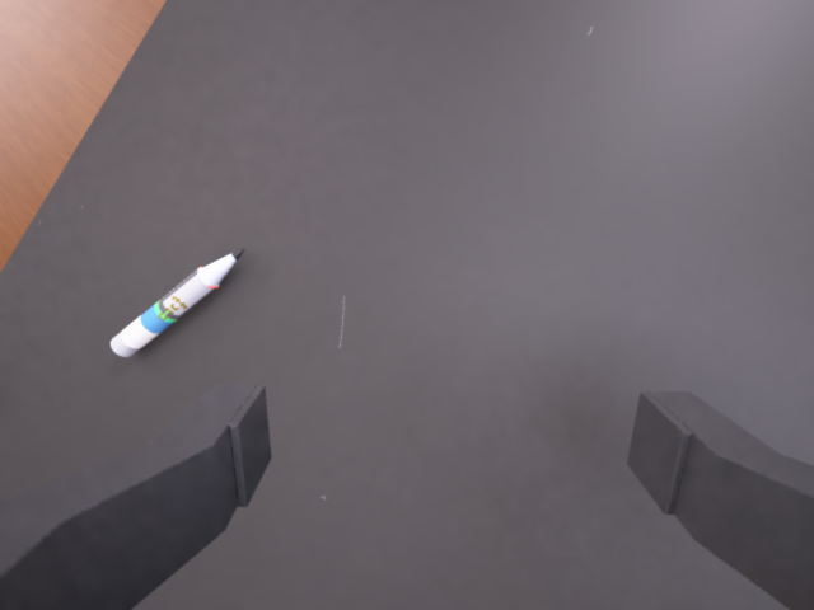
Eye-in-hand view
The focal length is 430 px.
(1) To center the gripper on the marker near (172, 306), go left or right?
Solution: Should be left.
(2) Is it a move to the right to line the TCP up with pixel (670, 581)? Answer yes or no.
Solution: yes
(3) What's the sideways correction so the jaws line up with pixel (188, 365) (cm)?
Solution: 15 cm left or so.
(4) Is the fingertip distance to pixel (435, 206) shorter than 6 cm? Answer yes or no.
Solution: no
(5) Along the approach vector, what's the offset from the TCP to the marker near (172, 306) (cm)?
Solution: Roughly 17 cm ahead of the tips.
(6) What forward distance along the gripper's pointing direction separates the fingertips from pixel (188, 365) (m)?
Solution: Close to 0.16 m.
